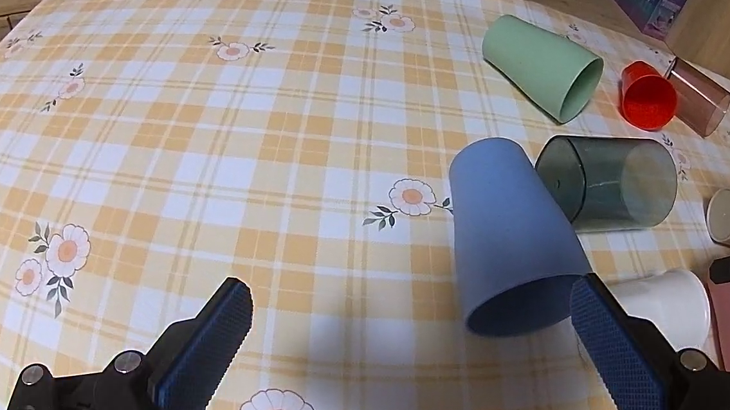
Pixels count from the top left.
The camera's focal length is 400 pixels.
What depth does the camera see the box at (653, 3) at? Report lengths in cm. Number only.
62.5

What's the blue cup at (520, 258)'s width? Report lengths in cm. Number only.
6.4

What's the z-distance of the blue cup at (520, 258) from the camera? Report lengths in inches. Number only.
6.9

